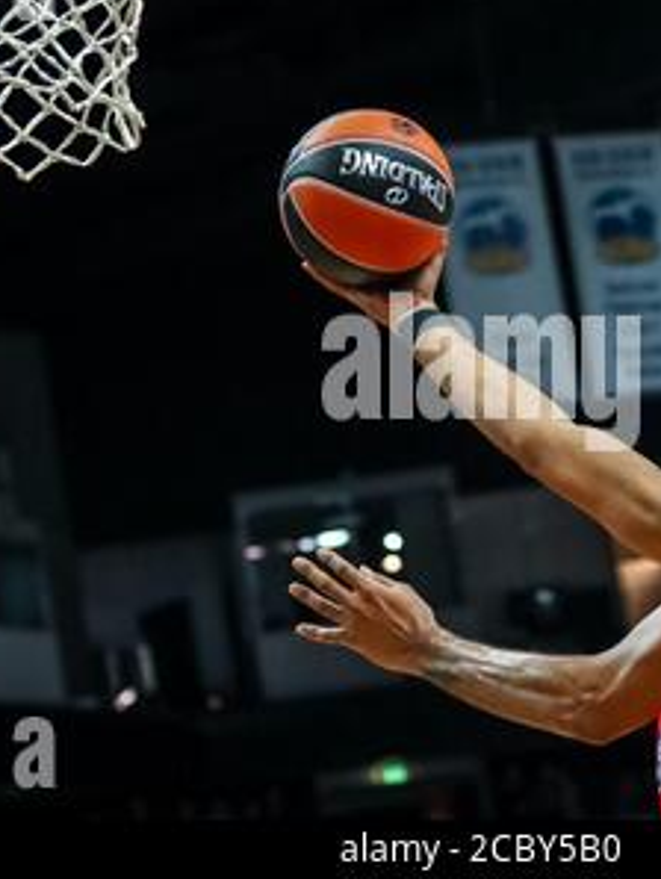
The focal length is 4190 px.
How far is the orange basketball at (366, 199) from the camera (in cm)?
641.4
